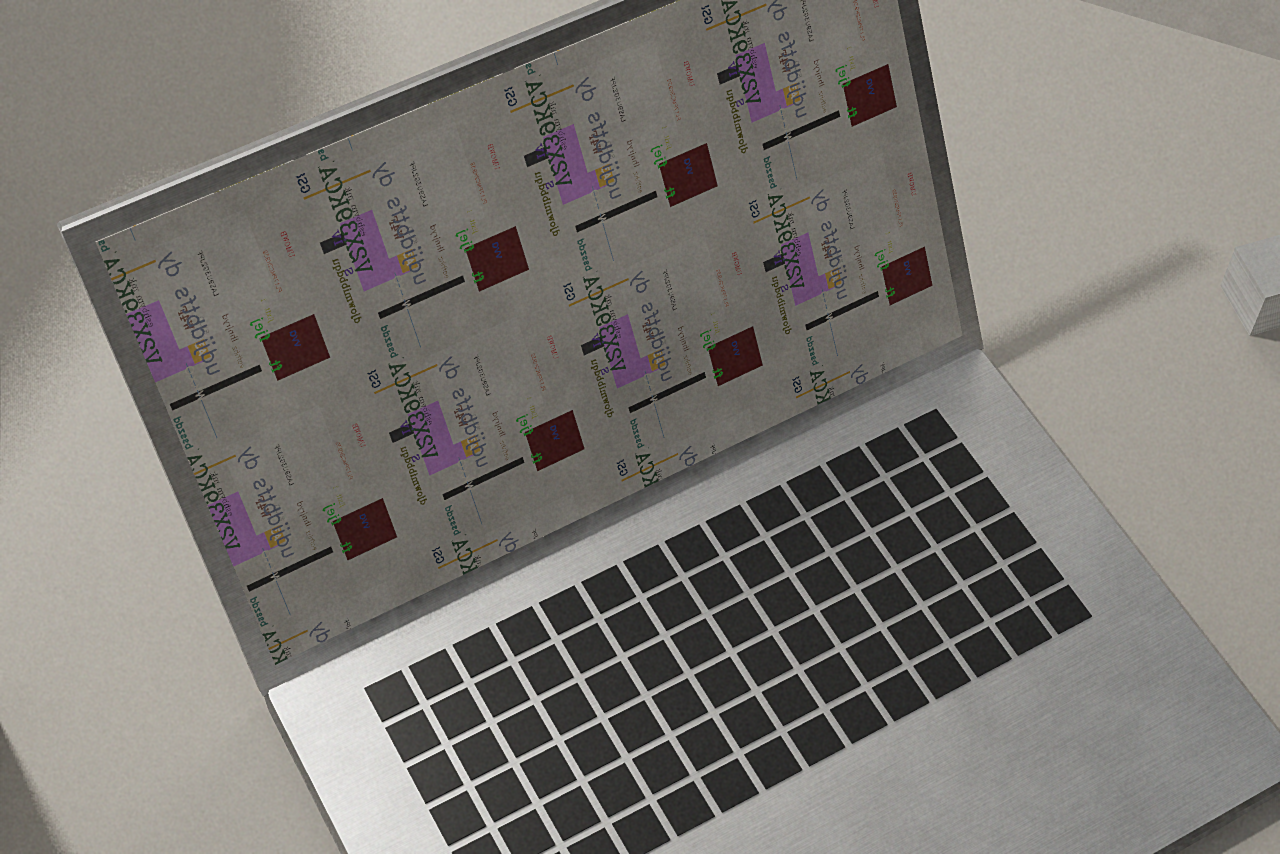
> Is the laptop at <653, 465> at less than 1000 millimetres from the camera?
yes
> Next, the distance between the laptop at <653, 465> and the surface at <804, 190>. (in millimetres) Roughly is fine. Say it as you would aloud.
one hundred twenty-five millimetres
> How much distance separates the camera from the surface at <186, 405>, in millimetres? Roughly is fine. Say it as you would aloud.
seven hundred fifty-eight millimetres
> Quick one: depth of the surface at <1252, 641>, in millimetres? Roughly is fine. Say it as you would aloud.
eight hundred forty-two millimetres
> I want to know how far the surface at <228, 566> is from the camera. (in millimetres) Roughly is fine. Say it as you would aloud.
seven hundred ninety-one millimetres
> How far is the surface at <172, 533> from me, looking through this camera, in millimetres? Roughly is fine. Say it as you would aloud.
eight hundred seventy millimetres
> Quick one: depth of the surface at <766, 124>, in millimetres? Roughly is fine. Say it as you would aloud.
eight hundred sixteen millimetres
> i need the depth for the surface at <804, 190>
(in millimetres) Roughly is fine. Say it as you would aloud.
eight hundred thirty-five millimetres
